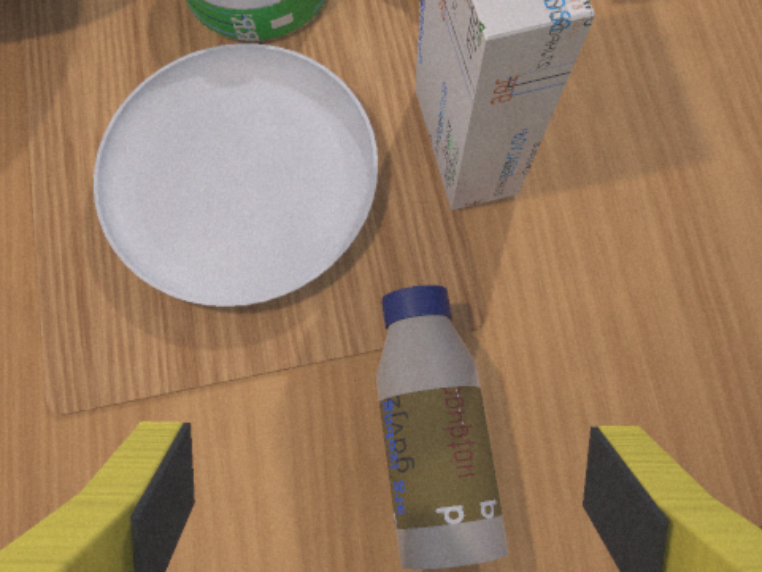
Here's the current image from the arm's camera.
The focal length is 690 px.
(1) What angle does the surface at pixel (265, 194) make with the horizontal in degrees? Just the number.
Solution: 0
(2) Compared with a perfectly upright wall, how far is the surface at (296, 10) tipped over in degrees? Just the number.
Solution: 0
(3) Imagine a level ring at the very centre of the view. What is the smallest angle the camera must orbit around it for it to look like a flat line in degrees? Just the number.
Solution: 74
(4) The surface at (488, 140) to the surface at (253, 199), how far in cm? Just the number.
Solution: 12.7
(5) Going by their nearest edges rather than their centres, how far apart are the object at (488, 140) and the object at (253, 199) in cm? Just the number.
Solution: 2.9
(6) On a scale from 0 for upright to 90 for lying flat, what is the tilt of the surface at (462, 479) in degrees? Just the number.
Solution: 73
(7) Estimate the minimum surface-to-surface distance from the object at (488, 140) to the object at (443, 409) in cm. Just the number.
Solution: 4.8
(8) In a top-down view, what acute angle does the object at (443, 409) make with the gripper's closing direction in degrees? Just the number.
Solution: 82
